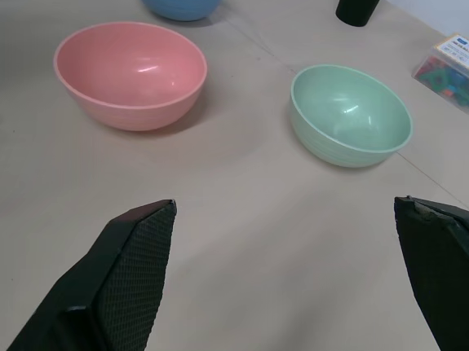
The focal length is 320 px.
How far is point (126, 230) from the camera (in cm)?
7.2
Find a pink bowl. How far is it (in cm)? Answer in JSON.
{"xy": [136, 75], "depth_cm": 35.0}
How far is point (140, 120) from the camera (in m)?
0.28
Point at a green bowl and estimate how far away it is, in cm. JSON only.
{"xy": [348, 118], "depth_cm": 38.2}
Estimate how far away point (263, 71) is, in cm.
43.4
